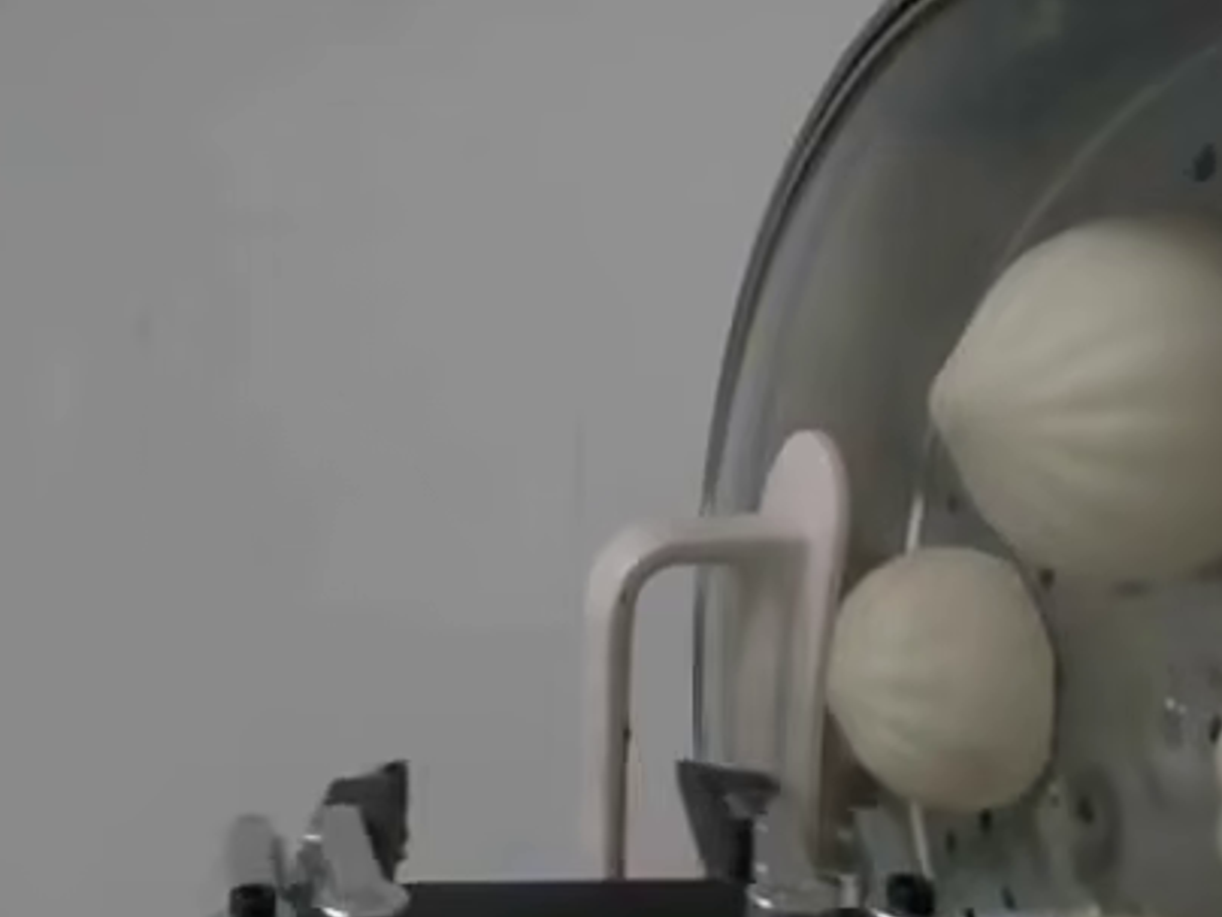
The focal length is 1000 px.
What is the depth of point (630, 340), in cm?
50.6
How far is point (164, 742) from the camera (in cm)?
52.7
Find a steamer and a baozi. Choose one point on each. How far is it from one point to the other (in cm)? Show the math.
Steamer: at (854, 295), depth: about 27.8 cm
Baozi: at (942, 682), depth: about 26.3 cm
Gap in the image plane: about 10.8 cm
Depth gap = 27.8 - 26.3 = 1.5 cm
Distance = sqrt(gap in the image plane^2 + depth gap^2) = sqrt(10.8^2 + 1.5^2) = 10.9 cm
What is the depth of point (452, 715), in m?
0.53
